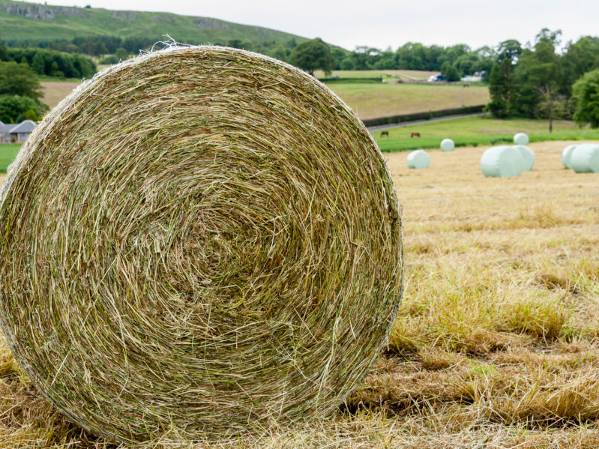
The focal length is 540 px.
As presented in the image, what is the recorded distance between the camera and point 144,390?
271 cm

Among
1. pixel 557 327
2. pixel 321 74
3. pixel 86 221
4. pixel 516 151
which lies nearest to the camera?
pixel 86 221

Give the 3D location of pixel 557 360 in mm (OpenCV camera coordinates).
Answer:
(1573, 828, 3336)

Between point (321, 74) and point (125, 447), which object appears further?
point (321, 74)

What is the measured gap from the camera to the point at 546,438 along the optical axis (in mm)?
2448

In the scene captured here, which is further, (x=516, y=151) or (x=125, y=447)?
(x=516, y=151)

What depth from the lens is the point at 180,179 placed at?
2.70m

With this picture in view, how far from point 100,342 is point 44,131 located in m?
1.06

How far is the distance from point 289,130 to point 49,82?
84081 millimetres

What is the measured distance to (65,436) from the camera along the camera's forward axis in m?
2.59

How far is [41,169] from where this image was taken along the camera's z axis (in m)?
2.57

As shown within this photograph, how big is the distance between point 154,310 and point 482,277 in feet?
10.3

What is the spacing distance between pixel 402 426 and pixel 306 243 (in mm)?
1014

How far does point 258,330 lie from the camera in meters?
2.79

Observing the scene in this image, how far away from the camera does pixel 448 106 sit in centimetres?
7182

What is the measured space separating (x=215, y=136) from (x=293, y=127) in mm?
406

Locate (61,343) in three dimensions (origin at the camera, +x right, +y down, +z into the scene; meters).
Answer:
(-1.17, 0.59, 2.65)

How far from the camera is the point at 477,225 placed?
8.07 metres

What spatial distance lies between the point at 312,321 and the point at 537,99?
7829 cm

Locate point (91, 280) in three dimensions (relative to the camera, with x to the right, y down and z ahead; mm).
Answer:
(-1014, 274, 2625)

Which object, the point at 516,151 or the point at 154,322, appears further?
the point at 516,151

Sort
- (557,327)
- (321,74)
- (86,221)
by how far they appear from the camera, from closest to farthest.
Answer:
(86,221) → (557,327) → (321,74)

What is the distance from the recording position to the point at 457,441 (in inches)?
97.3
